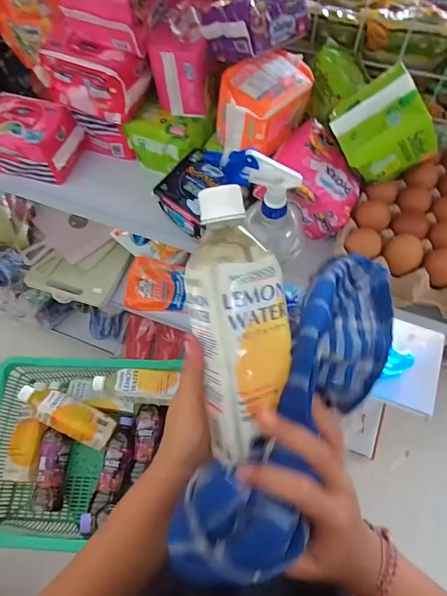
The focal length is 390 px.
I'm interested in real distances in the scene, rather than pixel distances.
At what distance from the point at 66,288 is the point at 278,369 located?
80.1 cm

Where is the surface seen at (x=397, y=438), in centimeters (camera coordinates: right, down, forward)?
(54.0, 43.7, 121.0)

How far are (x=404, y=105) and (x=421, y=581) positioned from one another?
0.437m

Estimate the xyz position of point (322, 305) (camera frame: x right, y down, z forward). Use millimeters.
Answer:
(81, 6, 321)

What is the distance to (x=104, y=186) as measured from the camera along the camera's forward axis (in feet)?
2.159

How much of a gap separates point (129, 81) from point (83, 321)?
0.939m

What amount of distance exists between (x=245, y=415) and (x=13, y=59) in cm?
69.7

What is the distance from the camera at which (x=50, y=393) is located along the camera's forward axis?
0.789 m

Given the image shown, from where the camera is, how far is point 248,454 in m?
0.265

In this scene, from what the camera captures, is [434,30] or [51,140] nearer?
[434,30]

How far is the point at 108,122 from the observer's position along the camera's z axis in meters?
0.572

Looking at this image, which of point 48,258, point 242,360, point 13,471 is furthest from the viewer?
point 48,258

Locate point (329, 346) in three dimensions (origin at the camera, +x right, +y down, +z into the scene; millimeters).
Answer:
(76, 35, 281)

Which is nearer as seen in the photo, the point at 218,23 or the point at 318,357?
the point at 318,357

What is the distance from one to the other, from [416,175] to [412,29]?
179 mm

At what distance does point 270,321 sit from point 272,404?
5.8 cm

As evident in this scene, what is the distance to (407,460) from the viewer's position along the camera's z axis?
122.1 cm

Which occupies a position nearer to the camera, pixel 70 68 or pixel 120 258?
pixel 70 68

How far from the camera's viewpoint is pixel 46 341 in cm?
152.8

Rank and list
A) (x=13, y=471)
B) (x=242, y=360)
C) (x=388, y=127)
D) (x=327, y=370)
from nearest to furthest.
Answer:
(x=242, y=360) → (x=327, y=370) → (x=388, y=127) → (x=13, y=471)

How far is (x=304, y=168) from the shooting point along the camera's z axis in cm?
47.2

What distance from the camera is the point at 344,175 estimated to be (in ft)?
1.614

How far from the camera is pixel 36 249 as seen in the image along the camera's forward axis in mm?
987
